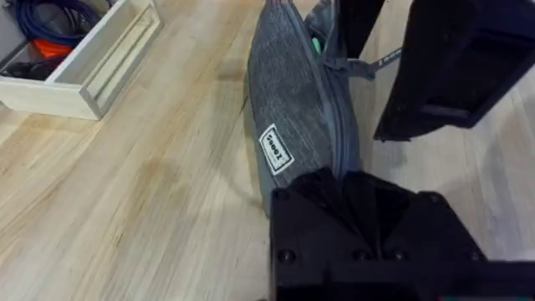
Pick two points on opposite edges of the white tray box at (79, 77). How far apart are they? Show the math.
Actual size ~ 19.0 cm
Opposite edges: (28, 111), (160, 26)
Size in pixels = sqrt((160 - 28)**2 + (111 - 26)**2) = 157 px
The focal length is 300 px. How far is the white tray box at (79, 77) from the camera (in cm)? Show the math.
Depth = focal length * actual size / size in pixels = 300 * 19.0 / 157 = 36.3 cm
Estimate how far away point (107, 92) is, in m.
0.335
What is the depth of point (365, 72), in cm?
22.0
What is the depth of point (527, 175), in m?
0.263
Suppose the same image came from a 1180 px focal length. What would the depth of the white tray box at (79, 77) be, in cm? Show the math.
Depth = focal length * actual size / size in pixels = 1180 * 19.0 / 157 = 142.8 cm
